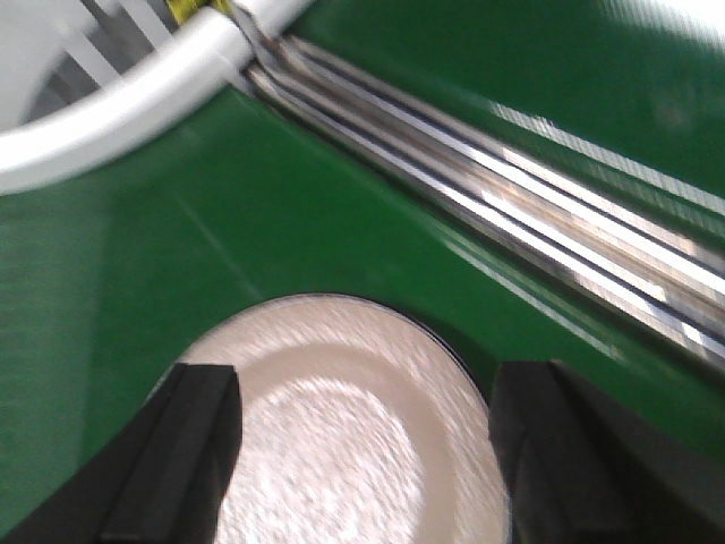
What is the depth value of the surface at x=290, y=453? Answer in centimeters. 31.6
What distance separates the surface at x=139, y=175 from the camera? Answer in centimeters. 47.6
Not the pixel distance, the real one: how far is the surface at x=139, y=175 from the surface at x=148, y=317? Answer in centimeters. 13.4
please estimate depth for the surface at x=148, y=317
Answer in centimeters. 41.5
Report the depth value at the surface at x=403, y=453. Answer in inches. 11.7
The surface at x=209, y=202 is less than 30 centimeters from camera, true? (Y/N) N.
